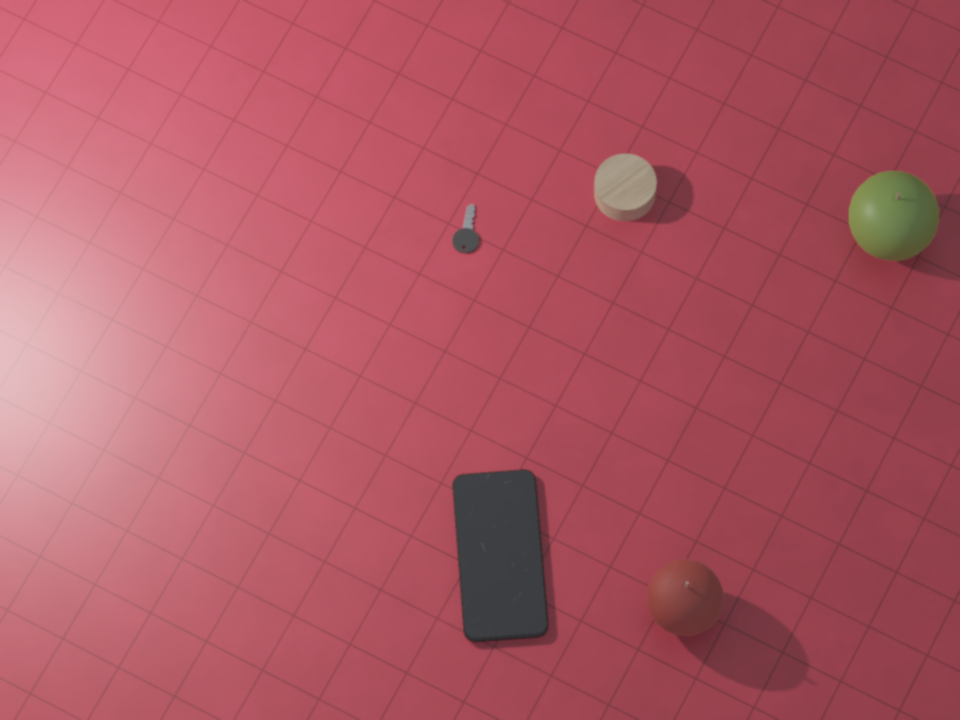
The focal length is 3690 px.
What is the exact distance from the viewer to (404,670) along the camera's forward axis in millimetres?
3041

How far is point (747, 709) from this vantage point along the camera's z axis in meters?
3.025

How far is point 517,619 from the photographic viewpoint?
3.047 m

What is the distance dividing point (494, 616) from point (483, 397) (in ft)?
0.648

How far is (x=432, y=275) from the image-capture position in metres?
3.171

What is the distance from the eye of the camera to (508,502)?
121.46 inches

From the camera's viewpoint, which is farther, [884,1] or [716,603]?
[884,1]

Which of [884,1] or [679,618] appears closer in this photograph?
[679,618]

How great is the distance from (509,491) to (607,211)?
269 mm

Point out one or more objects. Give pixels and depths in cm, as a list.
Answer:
- key (466, 234): 318.1 cm

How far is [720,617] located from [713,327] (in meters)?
0.259

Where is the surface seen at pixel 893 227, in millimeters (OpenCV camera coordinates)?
(349, -112, 3112)

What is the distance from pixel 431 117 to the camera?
3.226 m

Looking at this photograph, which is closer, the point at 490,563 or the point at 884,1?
the point at 490,563

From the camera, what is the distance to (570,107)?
3.228 meters

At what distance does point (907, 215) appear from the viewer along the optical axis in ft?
10.209

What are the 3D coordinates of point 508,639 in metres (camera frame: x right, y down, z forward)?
(0.024, 0.231, 3.047)

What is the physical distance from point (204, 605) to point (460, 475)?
0.788 ft
